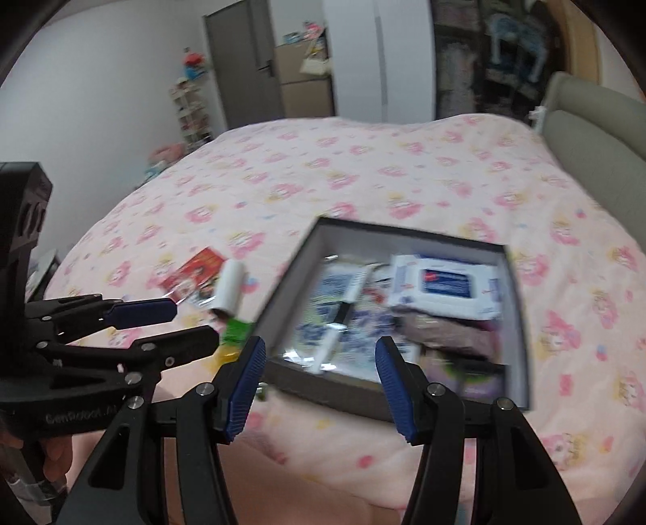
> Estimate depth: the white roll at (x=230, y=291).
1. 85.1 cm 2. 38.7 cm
2.
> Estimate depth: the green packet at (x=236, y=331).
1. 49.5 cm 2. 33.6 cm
2.
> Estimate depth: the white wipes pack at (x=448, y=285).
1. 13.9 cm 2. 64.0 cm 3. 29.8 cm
3.
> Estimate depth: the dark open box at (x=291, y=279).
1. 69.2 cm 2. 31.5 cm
2.
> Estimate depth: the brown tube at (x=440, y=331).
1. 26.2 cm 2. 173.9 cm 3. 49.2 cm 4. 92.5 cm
1.
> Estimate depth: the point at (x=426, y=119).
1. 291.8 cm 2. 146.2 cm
2.
